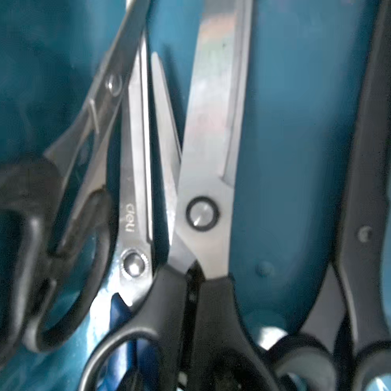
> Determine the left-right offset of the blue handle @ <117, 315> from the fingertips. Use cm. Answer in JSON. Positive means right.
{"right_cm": -1.8}
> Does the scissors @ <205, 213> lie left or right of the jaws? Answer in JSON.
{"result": "right"}
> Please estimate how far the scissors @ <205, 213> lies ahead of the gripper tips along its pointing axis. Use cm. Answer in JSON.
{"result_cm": 0.9}
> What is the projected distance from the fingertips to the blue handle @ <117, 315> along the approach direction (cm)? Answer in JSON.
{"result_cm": 0.7}
